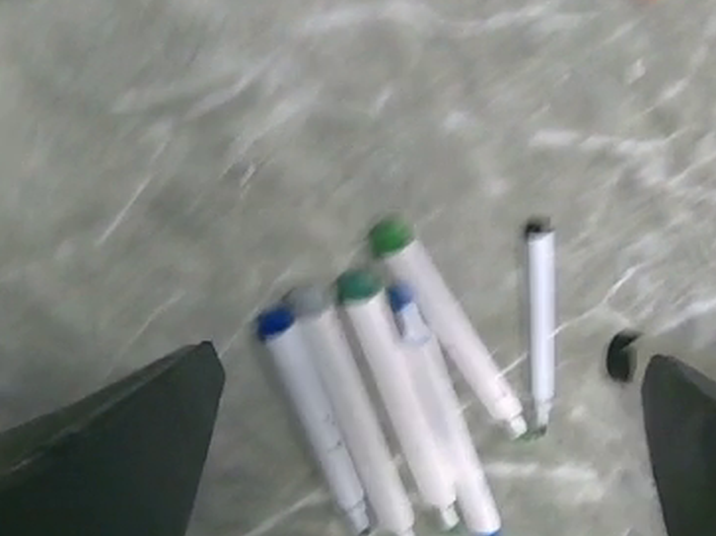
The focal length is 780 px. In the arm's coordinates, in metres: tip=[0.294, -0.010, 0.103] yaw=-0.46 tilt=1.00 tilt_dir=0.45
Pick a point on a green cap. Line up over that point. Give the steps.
Green cap: at (391, 233)
Going straight down, the gripper lands at: (215, 302)
Offset right in the image ≈ 0.054 m
Offset up in the image ≈ 0.017 m
Image right, in the arm's axes = (cos(yaw), sin(yaw)) = (cos(-0.46), sin(-0.46)) = (0.896, -0.444)
Image up, in the arm's axes = (-sin(yaw), cos(yaw)) = (0.444, 0.896)
Move = offset right · image right + offset up · image up = 0.054 · (0.896, -0.444) + 0.017 · (0.444, 0.896) = (0.056, -0.009) m
New position = tip + move = (0.294, -0.010) + (0.056, -0.009) = (0.350, -0.019) m
Distance to move = √(0.056² + (-0.009)²) = 0.057 m
Already lined up (within 0.02 m)? 0.057 ≥ 0.02, so no
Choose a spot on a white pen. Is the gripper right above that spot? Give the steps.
White pen: at (277, 330)
Going straight down, the gripper lands at: (215, 302)
Offset right in the image ≈ 0.017 m
Offset up in the image ≈ -0.010 m
Image right, in the arm's axes = (cos(yaw), sin(yaw)) = (cos(-0.46), sin(-0.46)) = (0.896, -0.444)
Image up, in the arm's axes = (-sin(yaw), cos(yaw)) = (0.444, 0.896)
Move = offset right · image right + offset up · image up = 0.017 · (0.896, -0.444) + (-0.010) · (0.444, 0.896) = (0.011, -0.017) m
New position = tip + move = (0.294, -0.010) + (0.011, -0.017) = (0.305, -0.027) m
Distance to move = √(0.011² + (-0.017)²) = 0.02025 m
Lined up (within 0.02 m)? 0.02025 ≥ 0.02, so no
